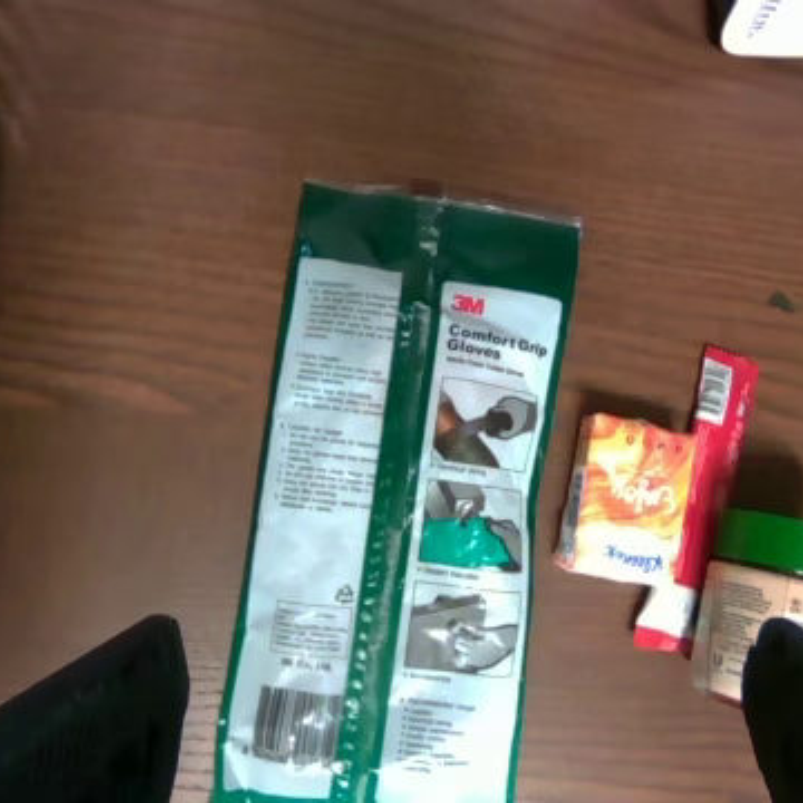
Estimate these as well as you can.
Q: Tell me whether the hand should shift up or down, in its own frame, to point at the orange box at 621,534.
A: Down.
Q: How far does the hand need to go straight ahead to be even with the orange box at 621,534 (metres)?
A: 0.202 m.
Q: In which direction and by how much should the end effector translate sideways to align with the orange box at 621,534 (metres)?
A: Right: 0.074 m.
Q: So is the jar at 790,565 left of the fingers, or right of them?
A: Right.
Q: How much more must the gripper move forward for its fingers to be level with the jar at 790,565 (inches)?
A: 7.0 in.
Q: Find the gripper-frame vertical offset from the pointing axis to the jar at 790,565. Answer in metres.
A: Down: 0.127 m.
